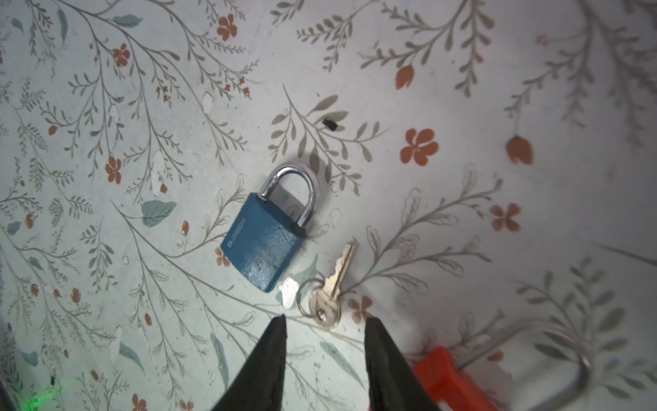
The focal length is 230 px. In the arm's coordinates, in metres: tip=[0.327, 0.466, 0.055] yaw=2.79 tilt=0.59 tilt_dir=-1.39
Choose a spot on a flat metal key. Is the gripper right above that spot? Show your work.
Flat metal key: pixel (332, 285)
Spot straight below the gripper: (340, 304)
Gap right in the picture ≈ -0.003 m
Gap up in the picture ≈ 0.008 m
Picture right, in the arm's axes = (cos(yaw), sin(yaw)) = (cos(2.79), sin(2.79)) = (-0.939, 0.344)
Picture up, in the arm's axes = (-sin(yaw), cos(yaw)) = (-0.344, -0.939)
Move = gap right × picture right + gap up × picture up = -0.003 × (-0.939, 0.344) + 0.008 × (-0.344, -0.939) = (0.000, -0.009) m
Target = tip + move = (0.327, 0.466) + (0.000, -0.009) = (0.327, 0.457) m
Distance to move = √(0.000² + (-0.009)²) = 0.009 m
Lined up (within 0.02 m)? 0.009 < 0.02, so yes
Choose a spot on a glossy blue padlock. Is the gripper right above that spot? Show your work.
Glossy blue padlock: pixel (264, 242)
Spot straight below the gripper: (340, 304)
Gap right in the picture ≈ -0.035 m
Gap up in the picture ≈ 0.031 m
Picture right, in the arm's axes = (cos(yaw), sin(yaw)) = (cos(2.79), sin(2.79)) = (-0.939, 0.344)
Picture up, in the arm's axes = (-sin(yaw), cos(yaw)) = (-0.344, -0.939)
Move = gap right × picture right + gap up × picture up = -0.035 × (-0.939, 0.344) + 0.031 × (-0.344, -0.939) = (0.022, -0.041) m
Target = tip + move = (0.327, 0.466) + (0.022, -0.041) = (0.349, 0.425) m
Distance to move = √(0.022² + (-0.041)²) = 0.047 m
Lined up (within 0.02 m)? 0.047 ≥ 0.02, so no
